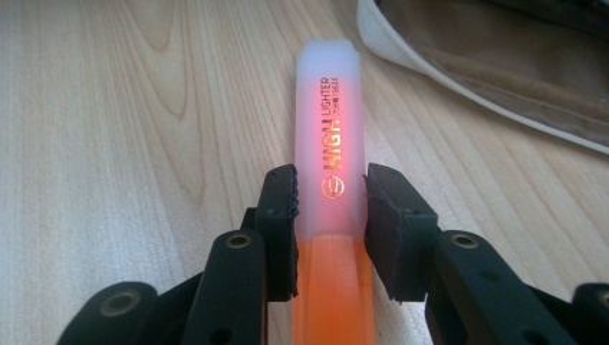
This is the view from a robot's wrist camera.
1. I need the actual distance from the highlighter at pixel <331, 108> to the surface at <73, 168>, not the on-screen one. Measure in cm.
10.7
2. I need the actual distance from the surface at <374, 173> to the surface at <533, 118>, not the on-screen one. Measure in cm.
8.2
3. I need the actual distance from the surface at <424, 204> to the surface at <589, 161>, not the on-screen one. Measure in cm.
9.4
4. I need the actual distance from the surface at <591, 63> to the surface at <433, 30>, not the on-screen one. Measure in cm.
6.5
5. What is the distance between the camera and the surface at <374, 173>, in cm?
8.9
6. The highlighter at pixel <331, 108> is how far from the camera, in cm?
9.7
